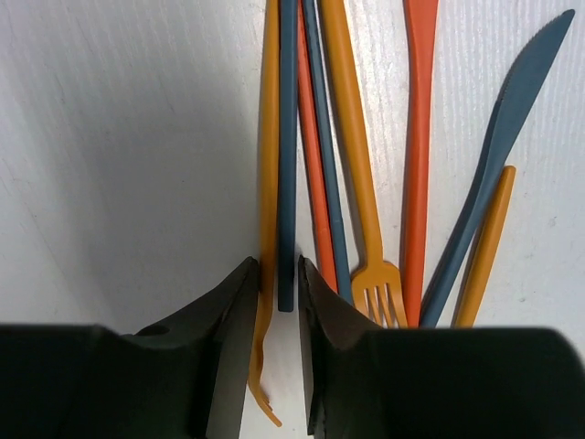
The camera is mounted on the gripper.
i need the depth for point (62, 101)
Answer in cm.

Depth: 11.9 centimetres.

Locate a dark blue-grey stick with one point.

(288, 137)

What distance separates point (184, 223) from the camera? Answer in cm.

About 14.0 centimetres.

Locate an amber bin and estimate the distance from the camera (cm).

I can't tell, because I don't see any amber bin.

